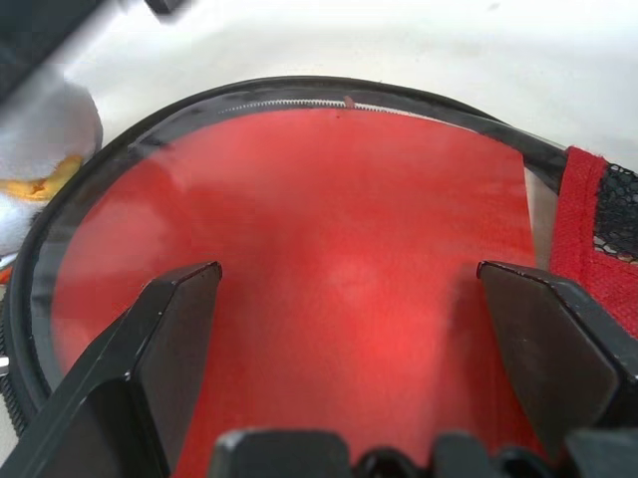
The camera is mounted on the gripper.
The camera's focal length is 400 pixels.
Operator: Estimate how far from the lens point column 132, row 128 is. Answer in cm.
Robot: 14.3 cm
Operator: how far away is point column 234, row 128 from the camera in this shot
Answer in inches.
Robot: 5.7 in
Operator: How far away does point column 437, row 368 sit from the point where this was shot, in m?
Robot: 0.093 m
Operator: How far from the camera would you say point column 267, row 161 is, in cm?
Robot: 13.4 cm
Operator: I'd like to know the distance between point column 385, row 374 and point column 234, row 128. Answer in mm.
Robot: 101 mm
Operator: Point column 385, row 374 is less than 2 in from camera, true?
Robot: no
